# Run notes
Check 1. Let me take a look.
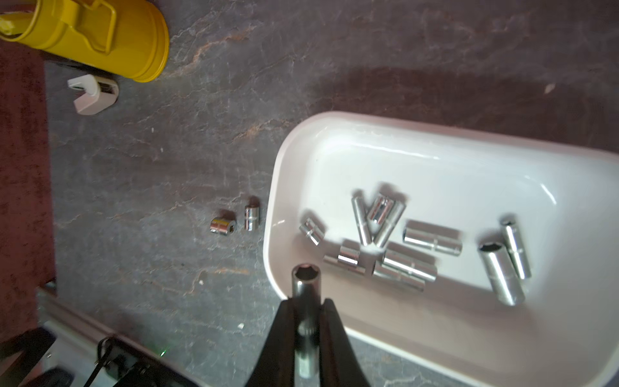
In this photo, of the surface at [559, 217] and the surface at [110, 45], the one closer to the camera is the surface at [559, 217].
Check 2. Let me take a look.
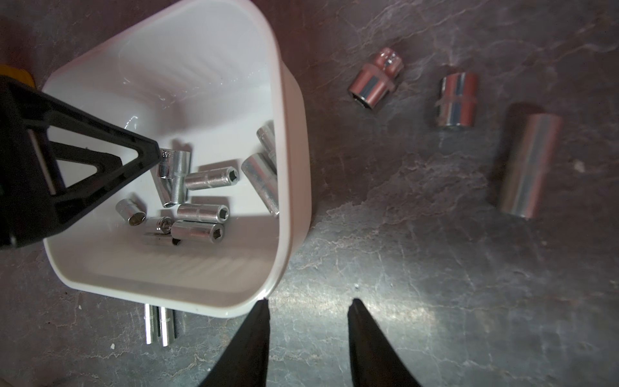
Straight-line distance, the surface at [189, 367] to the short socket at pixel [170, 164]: 19.5 centimetres.
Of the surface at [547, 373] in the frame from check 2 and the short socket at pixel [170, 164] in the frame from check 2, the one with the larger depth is the short socket at pixel [170, 164] in the frame from check 2.
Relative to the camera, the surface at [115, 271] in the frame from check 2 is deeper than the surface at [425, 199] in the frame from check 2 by 5.1 centimetres.
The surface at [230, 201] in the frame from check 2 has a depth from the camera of 19.3 centimetres.
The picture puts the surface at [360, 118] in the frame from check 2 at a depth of 15.1 centimetres.
